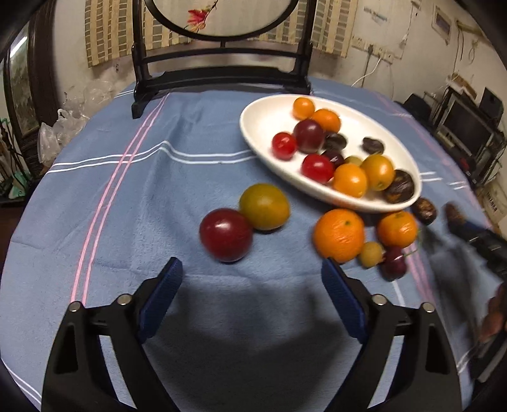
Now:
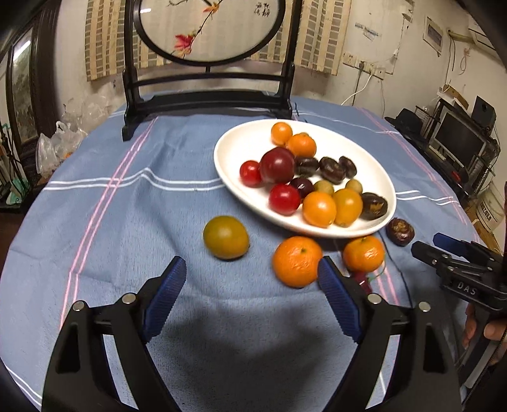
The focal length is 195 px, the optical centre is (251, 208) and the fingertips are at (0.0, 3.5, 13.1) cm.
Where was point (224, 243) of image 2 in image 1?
[264, 212]
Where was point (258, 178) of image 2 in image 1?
[290, 149]
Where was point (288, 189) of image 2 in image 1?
[321, 159]
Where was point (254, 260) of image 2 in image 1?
[292, 235]
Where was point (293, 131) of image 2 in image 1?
[315, 107]
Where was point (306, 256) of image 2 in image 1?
[351, 229]
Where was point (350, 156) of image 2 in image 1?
[371, 134]
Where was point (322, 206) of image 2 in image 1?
[355, 179]
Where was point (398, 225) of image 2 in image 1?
[423, 204]
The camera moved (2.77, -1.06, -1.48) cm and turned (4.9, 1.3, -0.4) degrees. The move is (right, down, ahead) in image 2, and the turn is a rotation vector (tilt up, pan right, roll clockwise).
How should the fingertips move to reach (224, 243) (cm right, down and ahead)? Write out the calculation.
In image 1: (264, 212)
Lens distortion: small
With the camera's turn undone = (264, 212) rotated by (-4.9, -1.3, 0.4) degrees = (260, 229)
Parallax in x = 260 - 224 = 36 px
Pixels from centre = 260 - 251 = 9 px
Depth = (focal length * move right - pixels from centre * move ahead) / parallax = (195 * 2.77 - 9 * (-1.48)) / 36 = (540.15 - (-13.32)) / 36 = 553.47 / 36 = 15.4 cm
Right of the camera: about -2.2 cm
Down from the camera: about 2.9 cm
Offset = (right, down, depth) - fingertips = (-2.2, 2.9, 15.4) - (0.0, 3.5, 13.1) = (-2.2, -0.6, 2.3) cm
Would closing now pinch that exact spot? no
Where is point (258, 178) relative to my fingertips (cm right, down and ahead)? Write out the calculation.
In image 1: (290, 149)
Lens distortion: small
With the camera's turn undone = (290, 149) rotated by (-4.9, -1.3, 0.4) degrees = (285, 167)
Parallax in x = 285 - 258 = 27 px
Pixels from centre = 285 - 251 = 34 px
Depth = (focal length * move right - pixels from centre * move ahead) / parallax = (195 * 2.77 - 34 * (-1.48)) / 27 = (540.15 - (-50.32)) / 27 = 590.47 / 27 = 21.9 cm
Right of the camera = (x - centre x) * depth / focal length = (258 - 251) * 21.9 / 195 = 0.8 cm
Down from the camera = (y - centre y) * depth / focal length = (178 - 208) * 21.9 / 195 = -3.4 cm
Offset = (right, down, depth) - fingertips = (0.8, -3.4, 21.9) - (0.0, 3.5, 13.1) = (0.8, -6.9, 8.8) cm
Would closing now pinch that exact spot? no
